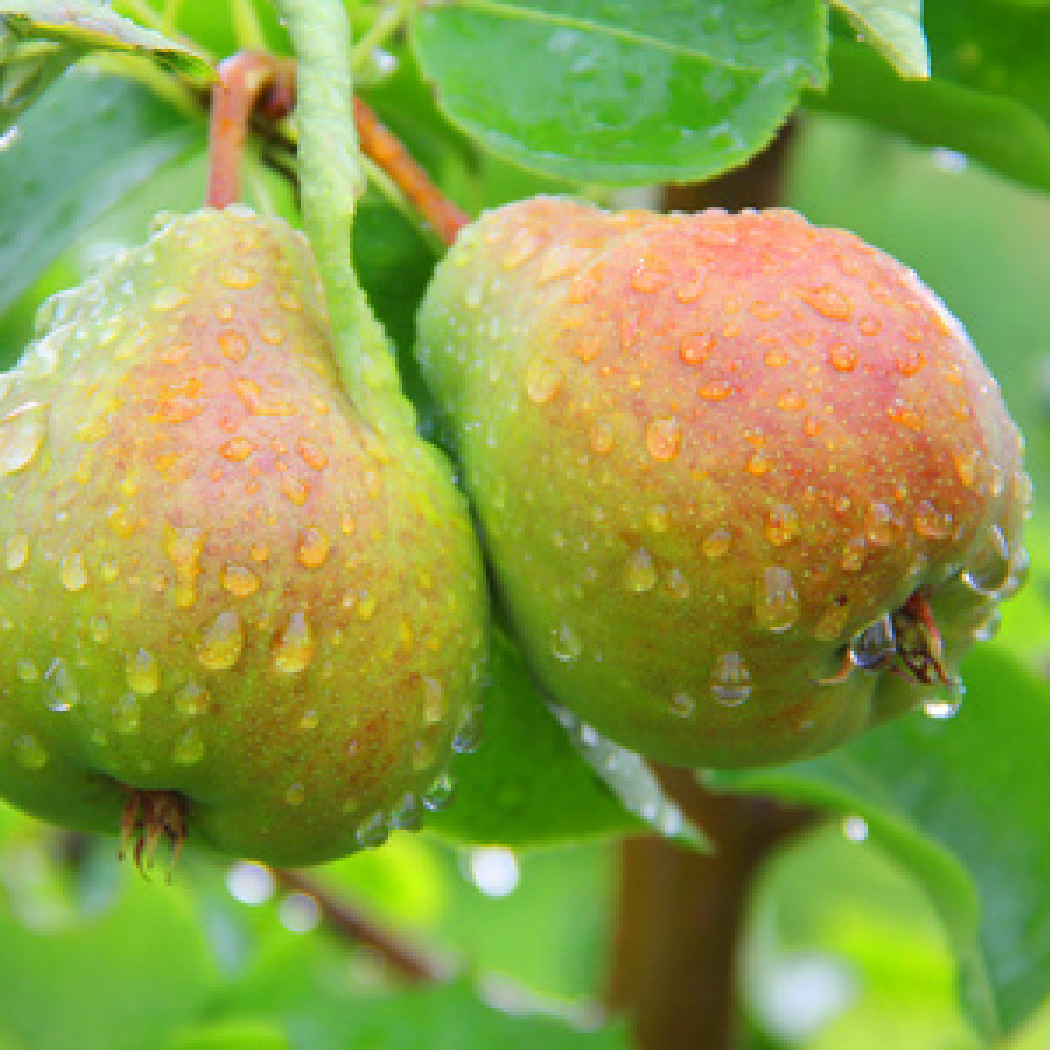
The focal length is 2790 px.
Input: Say the depth of the red-cheeked pear near (194,565). Tell me briefly.
Output: The red-cheeked pear near (194,565) sits about 29.4 centimeters away.
